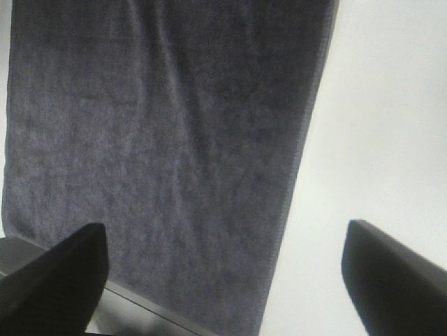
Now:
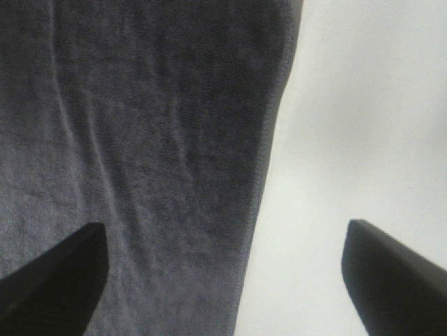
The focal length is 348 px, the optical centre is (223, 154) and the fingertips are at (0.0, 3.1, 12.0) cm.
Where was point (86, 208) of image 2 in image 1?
[147, 101]
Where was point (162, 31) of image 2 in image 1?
out of view
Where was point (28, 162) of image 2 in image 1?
[89, 65]
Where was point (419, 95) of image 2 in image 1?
out of view
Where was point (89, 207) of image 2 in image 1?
[150, 100]
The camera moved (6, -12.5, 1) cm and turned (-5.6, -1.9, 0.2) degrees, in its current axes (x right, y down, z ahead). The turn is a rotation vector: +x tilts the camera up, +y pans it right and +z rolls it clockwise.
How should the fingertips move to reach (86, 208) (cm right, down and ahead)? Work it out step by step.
Match in image 1: (147, 101)
Lens distortion: small
Without the rotation = (147, 101) rotated by (5.6, 1.9, -0.2) degrees = (157, 66)
Parallax in y = 66 - 208 = -142 px
Pixels from centre = 66 - 154 = -88 px
Depth = (focal length * move down - pixels from centre * move ahead) / parallax = (348 * (-12.5) - (-88) * 1) / (-142) = (-4350 - (-88)) / (-142) = -4262 / (-142) = 30.0 cm
Right of the camera = (x - centre x) * depth / focal length = (86 - 223) * 30.0 / 348 = -11.8 cm
Down from the camera = (y - centre y) * depth / focal length = (208 - 154) * 30.0 / 348 = 4.7 cm
Offset = (right, down, depth) - fingertips = (-11.8, 4.7, 30.0) - (0.0, 3.1, 12.0) = (-11.8, 1.6, 18.0) cm
Between the fingers? no
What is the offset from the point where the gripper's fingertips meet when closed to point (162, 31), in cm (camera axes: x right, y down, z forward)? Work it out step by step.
Match in image 1: out of view, so can't triangulate
Depth ~ 24.0 cm
Right of the camera = (x - centre x) * depth / focal length = (162 - 223) * 24.0 / 348 = -4.2 cm
Down from the camera = (y - centre y) * depth / focal length = (31 - 154) * 24.0 / 348 = -8.5 cm
Offset = (right, down, depth) - fingertips = (-4.2, -8.5, 24.0) - (0.0, 3.1, 12.0) = (-4.2, -11.6, 12.0) cm
Between the fingers? no
